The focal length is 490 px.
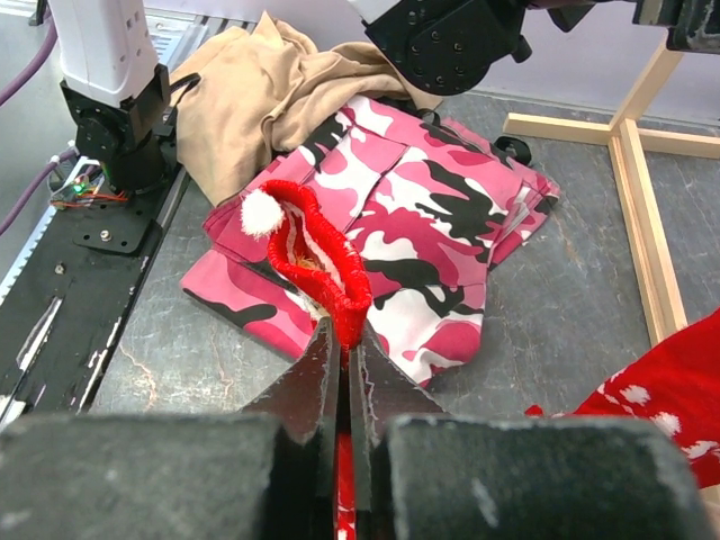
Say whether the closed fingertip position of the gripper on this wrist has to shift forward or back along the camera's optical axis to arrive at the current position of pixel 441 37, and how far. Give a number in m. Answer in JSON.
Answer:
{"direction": "forward", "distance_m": 0.112}

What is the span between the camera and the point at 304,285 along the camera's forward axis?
0.433 ft

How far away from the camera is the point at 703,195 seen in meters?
0.579

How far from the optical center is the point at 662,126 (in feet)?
2.108

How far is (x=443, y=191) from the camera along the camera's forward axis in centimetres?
49.9

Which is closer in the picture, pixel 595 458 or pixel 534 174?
pixel 595 458

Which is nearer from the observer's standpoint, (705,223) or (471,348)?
(471,348)

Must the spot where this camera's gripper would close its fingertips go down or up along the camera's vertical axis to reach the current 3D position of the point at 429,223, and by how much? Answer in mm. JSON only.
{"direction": "up", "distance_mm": 63}

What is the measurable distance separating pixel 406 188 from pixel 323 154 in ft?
0.312

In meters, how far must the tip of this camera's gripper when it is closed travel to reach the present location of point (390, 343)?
0.274

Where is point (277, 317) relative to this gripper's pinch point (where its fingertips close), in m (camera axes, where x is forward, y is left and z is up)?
(0.288, 0.071, -0.026)

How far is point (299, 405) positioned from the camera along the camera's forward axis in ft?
0.266

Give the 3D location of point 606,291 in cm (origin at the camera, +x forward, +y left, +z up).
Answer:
(50.2, -25.4, -2.2)

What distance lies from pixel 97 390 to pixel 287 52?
1.272 feet

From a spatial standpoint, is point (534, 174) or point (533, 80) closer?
point (534, 174)

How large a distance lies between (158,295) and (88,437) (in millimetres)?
472

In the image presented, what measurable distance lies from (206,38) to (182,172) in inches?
9.73

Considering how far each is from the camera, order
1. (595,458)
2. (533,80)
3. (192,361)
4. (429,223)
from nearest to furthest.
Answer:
1. (595,458)
2. (192,361)
3. (429,223)
4. (533,80)

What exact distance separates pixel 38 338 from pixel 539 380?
0.461m

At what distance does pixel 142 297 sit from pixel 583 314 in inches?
17.12

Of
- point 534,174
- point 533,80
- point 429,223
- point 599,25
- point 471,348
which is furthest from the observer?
point 533,80

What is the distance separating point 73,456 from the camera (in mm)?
32

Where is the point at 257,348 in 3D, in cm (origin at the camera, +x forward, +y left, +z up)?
(44.8, 9.5, -7.2)

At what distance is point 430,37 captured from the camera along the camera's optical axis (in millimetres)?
262

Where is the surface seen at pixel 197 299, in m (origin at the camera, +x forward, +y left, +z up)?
(0.450, 0.152, -0.028)

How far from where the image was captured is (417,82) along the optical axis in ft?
0.938

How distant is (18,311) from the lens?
448mm
